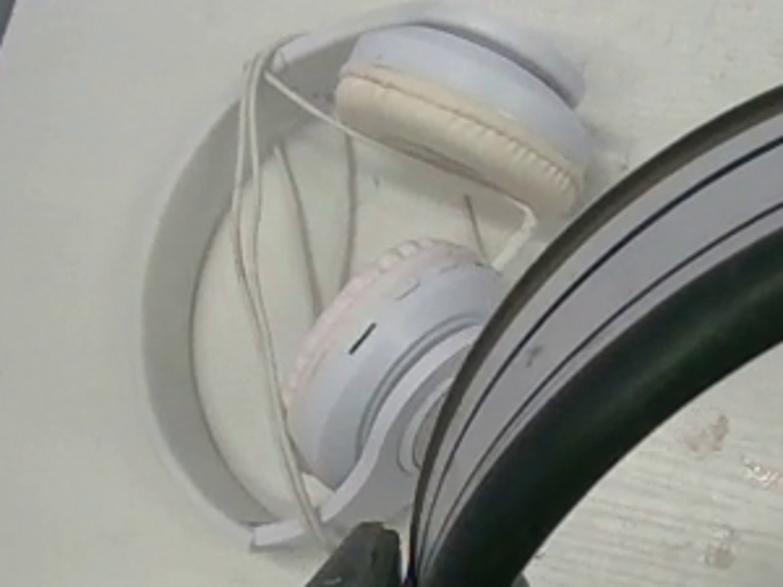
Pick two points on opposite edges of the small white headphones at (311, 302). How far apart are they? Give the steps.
Actual size ≈ 19.3 cm
Edges: (201, 500), (476, 11)
Size in the image = √((476 - 201)² + (500 - 11)²) = 561 px
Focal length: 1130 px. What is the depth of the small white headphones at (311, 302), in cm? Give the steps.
Depth = focal length · actual size / size in the image = 1130 · 19.3 / 561 = 38.9 cm
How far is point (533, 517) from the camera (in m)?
0.095
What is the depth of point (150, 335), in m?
0.426
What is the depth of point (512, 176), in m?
0.370
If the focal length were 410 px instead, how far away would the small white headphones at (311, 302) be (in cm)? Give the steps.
Depth = focal length · actual size / size in the image = 410 · 19.3 / 561 = 14.1 cm
